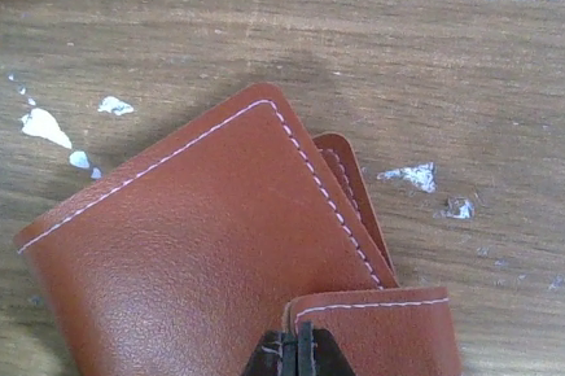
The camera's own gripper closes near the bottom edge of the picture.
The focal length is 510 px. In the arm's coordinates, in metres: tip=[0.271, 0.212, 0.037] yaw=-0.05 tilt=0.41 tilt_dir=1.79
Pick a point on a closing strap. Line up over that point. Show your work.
Closing strap: at (392, 332)
Spot straight below the gripper: (310, 314)
Error right in the picture ≈ 0.019 m
Error up in the picture ≈ 0.003 m
Picture right, in the arm's axes = (cos(yaw), sin(yaw)) = (cos(-0.05), sin(-0.05)) = (0.999, -0.050)
Picture up, in the arm's axes = (-sin(yaw), cos(yaw)) = (0.050, 0.999)
Move = error right × picture right + error up × picture up = 0.019 × (0.999, -0.050) + 0.003 × (0.050, 0.999) = (0.019, 0.002) m
Target = tip + move = (0.271, 0.212) + (0.019, 0.002) = (0.290, 0.214) m
Distance to move = √(0.019² + 0.002²) = 0.019 m
Already lined up (within 0.02 m)? 0.019 < 0.02, so yes
